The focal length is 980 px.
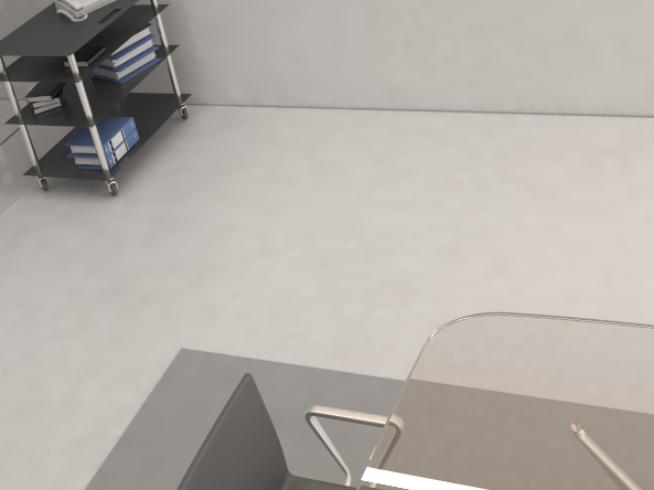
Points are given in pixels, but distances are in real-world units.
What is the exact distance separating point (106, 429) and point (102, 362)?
0.40 meters

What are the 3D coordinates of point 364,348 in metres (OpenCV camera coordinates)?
(0.15, 0.40, 3.91)

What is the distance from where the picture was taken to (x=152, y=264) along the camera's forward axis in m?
4.61

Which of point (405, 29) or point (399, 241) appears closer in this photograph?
point (399, 241)

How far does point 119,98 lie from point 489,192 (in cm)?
199

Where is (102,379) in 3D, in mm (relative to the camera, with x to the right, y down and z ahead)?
(-919, 546, 3988)

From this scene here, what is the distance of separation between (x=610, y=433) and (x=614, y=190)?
2315mm

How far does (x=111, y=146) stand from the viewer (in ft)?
16.9

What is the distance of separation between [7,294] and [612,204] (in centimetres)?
283

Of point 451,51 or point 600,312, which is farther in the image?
point 451,51

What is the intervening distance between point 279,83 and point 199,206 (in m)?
1.10

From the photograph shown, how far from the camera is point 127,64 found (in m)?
5.29

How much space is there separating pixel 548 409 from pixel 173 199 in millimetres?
2971

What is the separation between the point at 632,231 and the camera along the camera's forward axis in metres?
4.27

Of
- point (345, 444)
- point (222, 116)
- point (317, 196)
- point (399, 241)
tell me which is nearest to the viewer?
point (345, 444)

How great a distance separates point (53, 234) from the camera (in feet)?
16.3

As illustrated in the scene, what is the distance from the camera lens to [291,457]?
11.4 feet

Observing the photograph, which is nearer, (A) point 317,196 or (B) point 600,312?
(B) point 600,312

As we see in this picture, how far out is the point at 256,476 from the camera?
2674 mm

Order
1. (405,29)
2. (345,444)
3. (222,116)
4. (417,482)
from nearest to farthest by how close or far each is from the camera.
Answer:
(417,482), (345,444), (405,29), (222,116)

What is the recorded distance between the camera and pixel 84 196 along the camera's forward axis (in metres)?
5.24

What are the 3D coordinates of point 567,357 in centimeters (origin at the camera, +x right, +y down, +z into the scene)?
(64, 29, 266)

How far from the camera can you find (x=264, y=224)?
4.75 m
